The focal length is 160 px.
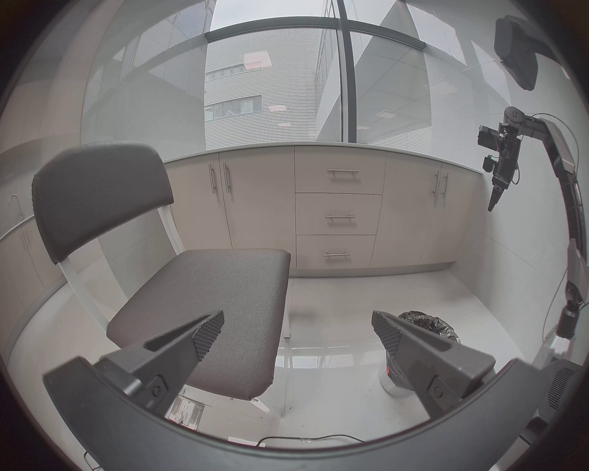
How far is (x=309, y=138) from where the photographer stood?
1.10 m

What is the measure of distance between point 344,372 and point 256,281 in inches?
20.66

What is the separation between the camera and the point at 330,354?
554 millimetres

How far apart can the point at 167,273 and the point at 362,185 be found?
0.84 m

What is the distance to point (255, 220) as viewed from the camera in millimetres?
822

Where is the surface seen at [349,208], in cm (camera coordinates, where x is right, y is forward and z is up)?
(28.3, 77.5, 14.0)

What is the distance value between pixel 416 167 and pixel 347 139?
53.9 centimetres

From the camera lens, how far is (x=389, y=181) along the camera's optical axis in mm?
706

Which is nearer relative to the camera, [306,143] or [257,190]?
[306,143]

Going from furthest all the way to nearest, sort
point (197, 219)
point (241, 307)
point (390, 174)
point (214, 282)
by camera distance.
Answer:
point (197, 219) → point (390, 174) → point (214, 282) → point (241, 307)

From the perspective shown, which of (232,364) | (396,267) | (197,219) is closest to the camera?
(232,364)

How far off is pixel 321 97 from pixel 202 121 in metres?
0.98

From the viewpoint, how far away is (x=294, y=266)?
3.075 feet

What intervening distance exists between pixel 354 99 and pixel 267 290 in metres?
1.32

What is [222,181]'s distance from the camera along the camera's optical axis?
0.74m

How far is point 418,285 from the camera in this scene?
865mm

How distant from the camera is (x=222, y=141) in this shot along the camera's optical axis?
44.21 inches

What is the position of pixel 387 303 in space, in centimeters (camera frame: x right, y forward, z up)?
(53.1, 77.9, -37.7)

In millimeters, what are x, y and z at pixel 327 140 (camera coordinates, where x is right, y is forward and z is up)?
(260, 1090, 736)

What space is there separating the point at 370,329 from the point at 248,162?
986 mm

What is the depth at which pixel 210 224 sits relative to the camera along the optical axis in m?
0.84

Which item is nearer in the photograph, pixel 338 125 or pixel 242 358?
pixel 242 358

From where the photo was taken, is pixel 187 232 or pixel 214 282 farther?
pixel 187 232
